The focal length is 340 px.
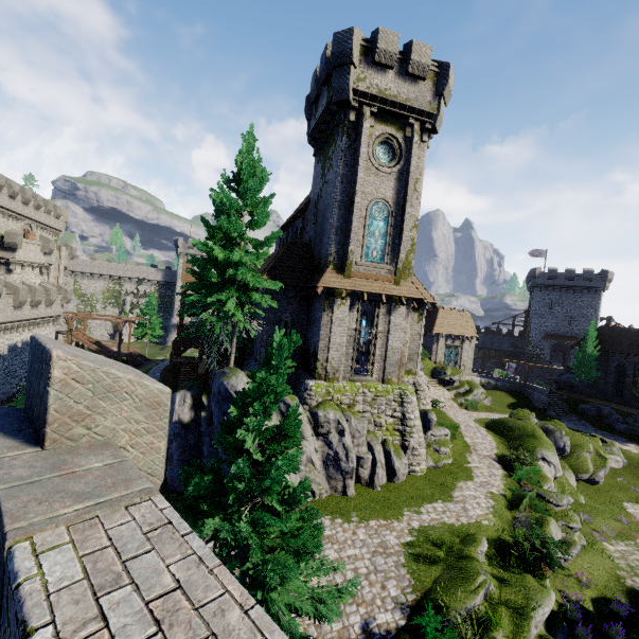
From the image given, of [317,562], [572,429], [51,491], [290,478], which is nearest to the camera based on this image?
[51,491]

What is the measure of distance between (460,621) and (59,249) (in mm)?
59085

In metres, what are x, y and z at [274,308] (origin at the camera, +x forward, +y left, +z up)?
(22.28, 2.93, 0.72)

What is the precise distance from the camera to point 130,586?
1.99 m

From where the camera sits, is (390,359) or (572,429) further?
(572,429)

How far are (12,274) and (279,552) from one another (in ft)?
165

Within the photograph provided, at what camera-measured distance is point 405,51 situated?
20.2m

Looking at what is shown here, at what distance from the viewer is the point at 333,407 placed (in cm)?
1894

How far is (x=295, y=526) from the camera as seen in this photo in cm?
913

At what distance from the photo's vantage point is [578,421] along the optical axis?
37624 mm

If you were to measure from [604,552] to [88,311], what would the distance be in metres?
83.0

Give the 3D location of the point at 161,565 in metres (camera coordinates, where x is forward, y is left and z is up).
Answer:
(2.16, 1.00, -1.55)

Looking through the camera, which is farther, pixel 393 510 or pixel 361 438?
pixel 361 438

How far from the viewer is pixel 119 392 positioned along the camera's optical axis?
3790 millimetres

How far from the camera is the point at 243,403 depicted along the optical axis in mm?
8647

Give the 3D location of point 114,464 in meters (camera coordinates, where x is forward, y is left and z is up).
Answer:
(3.23, 1.94, -1.37)

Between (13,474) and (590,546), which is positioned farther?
(590,546)

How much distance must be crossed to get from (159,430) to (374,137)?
2084cm

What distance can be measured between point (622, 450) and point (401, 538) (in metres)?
28.5

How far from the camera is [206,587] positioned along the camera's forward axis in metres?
2.03

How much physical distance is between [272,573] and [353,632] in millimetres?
6515

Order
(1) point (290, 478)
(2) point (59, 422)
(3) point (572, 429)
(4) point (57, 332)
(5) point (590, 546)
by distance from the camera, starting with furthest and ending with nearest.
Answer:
1. (4) point (57, 332)
2. (3) point (572, 429)
3. (5) point (590, 546)
4. (1) point (290, 478)
5. (2) point (59, 422)

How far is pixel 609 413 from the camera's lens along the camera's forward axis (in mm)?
36392
